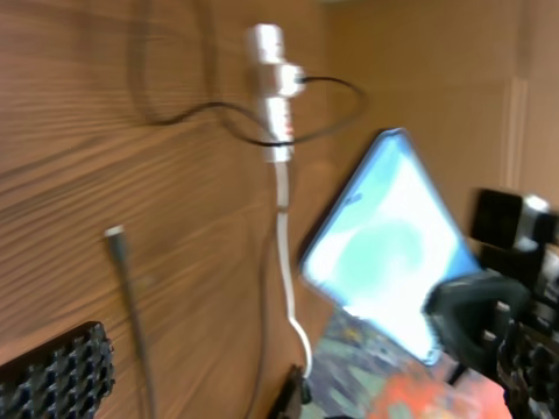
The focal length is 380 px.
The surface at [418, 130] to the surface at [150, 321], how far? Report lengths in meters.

~0.788 meters

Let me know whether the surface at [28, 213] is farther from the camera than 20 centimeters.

yes

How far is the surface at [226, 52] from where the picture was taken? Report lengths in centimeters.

~49.4 centimeters

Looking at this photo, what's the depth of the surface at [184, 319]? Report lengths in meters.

~0.418 meters

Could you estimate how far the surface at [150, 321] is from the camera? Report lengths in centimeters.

~36.9 centimeters

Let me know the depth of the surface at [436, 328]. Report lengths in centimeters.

~22.6 centimeters

